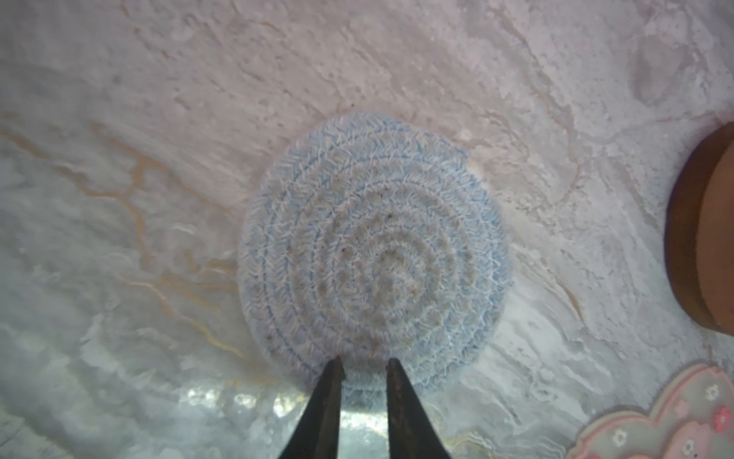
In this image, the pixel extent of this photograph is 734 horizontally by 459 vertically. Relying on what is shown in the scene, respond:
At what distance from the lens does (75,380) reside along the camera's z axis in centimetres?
8.5

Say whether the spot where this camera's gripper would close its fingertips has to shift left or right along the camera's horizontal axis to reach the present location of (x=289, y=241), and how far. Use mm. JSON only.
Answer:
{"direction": "left", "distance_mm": 26}

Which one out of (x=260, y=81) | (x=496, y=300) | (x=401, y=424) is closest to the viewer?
(x=401, y=424)

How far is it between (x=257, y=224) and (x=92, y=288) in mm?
55

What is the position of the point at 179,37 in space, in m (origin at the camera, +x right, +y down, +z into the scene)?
(-0.060, -0.057, 0.083)

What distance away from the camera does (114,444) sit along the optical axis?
89 mm

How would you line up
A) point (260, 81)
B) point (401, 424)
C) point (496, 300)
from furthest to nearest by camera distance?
1. point (496, 300)
2. point (260, 81)
3. point (401, 424)

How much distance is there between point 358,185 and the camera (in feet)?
0.31

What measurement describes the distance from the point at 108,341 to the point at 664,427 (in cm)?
26.5

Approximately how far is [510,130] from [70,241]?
0.538 feet

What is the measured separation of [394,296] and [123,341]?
95 millimetres

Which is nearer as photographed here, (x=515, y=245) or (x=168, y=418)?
(x=168, y=418)

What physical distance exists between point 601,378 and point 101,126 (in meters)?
0.23

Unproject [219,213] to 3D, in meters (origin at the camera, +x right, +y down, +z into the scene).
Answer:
(-0.051, -0.004, 0.090)

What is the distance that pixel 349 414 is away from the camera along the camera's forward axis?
0.10m

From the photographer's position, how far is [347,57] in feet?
0.31

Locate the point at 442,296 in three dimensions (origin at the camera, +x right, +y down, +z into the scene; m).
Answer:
(0.032, 0.027, 0.104)

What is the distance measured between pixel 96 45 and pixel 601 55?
193 millimetres

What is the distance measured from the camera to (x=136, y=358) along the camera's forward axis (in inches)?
3.49

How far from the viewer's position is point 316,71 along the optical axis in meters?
0.09

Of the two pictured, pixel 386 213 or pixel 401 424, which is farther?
pixel 386 213

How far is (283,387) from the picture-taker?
99 millimetres

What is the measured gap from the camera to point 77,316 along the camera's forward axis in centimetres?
8.4

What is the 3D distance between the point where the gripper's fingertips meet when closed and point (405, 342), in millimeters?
21

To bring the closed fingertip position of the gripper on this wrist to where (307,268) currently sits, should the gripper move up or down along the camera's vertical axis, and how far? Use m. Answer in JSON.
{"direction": "up", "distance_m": 0.036}

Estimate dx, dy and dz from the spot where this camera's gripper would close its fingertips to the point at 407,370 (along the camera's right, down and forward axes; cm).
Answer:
(1.8, 0.4, 1.1)

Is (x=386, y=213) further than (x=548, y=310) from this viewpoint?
No
